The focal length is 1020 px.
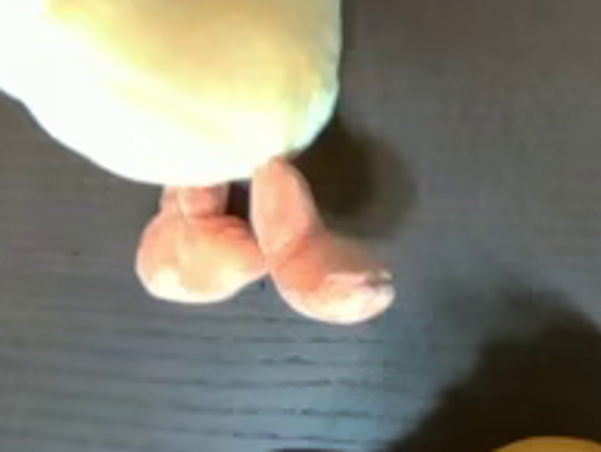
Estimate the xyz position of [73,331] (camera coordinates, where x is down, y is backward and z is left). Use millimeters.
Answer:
(28, -276, 58)

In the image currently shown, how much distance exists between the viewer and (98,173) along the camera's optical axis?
0.271 meters

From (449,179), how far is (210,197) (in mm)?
61

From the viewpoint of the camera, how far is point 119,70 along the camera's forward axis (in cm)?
20.6

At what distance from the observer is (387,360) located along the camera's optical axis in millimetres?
267

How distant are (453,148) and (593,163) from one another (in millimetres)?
37

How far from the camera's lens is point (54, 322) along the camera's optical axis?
0.906 feet

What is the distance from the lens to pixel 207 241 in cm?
24.9

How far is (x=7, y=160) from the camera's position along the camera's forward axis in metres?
0.273

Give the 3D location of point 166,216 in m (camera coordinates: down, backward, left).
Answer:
(-0.002, -0.252, 0.031)

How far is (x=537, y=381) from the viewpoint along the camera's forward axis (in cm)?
26.3

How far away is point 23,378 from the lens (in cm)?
27.9

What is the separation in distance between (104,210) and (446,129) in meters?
0.091

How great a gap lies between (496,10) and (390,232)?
6.3 cm

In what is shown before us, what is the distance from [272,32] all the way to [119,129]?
38 millimetres

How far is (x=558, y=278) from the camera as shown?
10.23 inches

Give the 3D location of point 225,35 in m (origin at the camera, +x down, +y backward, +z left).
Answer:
(-0.038, -0.205, 0.014)
